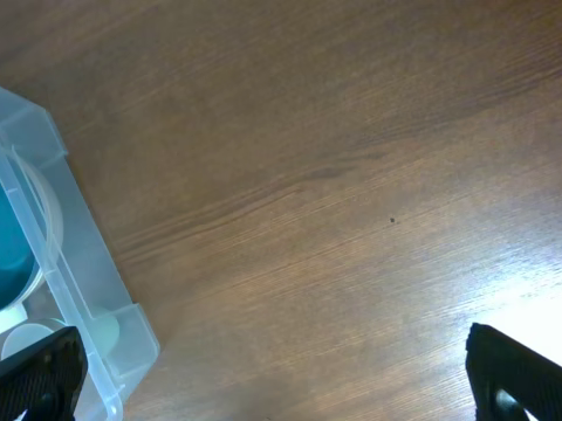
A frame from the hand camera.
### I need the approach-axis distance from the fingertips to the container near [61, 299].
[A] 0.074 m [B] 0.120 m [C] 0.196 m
[C] 0.196 m

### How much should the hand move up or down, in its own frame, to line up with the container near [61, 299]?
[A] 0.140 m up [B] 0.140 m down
[B] 0.140 m down

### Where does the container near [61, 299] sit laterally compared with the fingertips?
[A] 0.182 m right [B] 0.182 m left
[B] 0.182 m left

